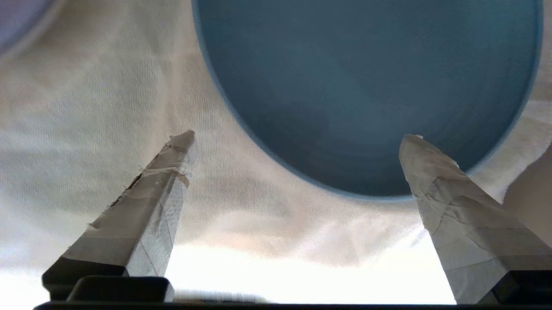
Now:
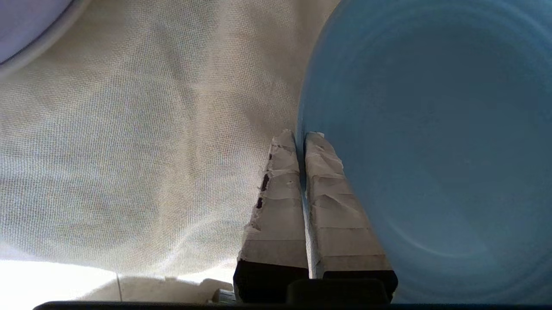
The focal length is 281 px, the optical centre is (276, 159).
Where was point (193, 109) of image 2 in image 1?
[175, 79]
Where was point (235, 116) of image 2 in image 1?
[212, 82]
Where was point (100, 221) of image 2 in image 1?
[104, 189]
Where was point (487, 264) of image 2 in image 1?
hidden
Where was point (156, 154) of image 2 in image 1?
[146, 123]
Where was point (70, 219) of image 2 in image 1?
[77, 187]
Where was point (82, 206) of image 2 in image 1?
[86, 175]
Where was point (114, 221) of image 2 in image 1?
[116, 188]
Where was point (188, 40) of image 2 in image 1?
[163, 18]
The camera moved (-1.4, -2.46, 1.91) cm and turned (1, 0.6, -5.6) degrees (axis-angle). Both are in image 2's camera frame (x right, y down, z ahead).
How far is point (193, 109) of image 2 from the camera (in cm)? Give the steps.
Same point in image 1: (175, 79)
Lens distortion: small
With the camera's turn undone = (175, 79) rotated by (-1, -0.6, 5.6) degrees = (180, 74)
Parallax in y = 74 - 109 = -35 px
Pixels from centre = 74 - 159 = -85 px
Depth = (focal length * move down - pixels from centre * move ahead) / parallax = (281 * (-2.46) - (-85) * 1.91) / (-35) = (-691.26 - (-162.35)) / (-35) = -528.91 / (-35) = 15.1 cm
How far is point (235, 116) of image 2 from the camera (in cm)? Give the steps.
Same point in image 1: (212, 82)
Lens distortion: small
With the camera's turn undone = (212, 82) rotated by (-1, -0.6, 5.6) degrees = (217, 81)
Parallax in y = 81 - 116 = -35 px
Pixels from centre = 81 - 159 = -78 px
Depth = (focal length * move down - pixels from centre * move ahead) / parallax = (281 * (-2.46) - (-78) * 1.91) / (-35) = (-691.26 - (-148.98)) / (-35) = -542.28 / (-35) = 15.5 cm
